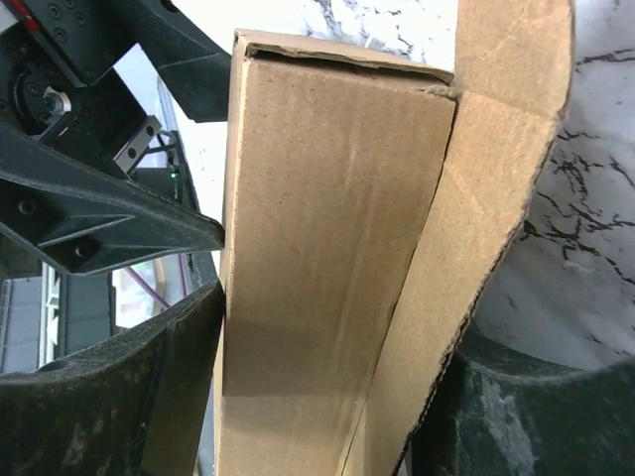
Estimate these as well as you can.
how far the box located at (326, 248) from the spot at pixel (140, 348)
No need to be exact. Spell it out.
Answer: Five centimetres.
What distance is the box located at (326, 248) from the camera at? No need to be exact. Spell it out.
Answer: Nine centimetres.
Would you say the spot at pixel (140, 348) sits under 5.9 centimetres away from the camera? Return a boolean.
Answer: False
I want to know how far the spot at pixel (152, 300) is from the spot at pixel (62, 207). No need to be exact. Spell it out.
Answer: Seventy-nine centimetres.
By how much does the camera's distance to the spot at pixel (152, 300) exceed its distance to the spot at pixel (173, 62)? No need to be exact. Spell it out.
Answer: Sixty-eight centimetres.
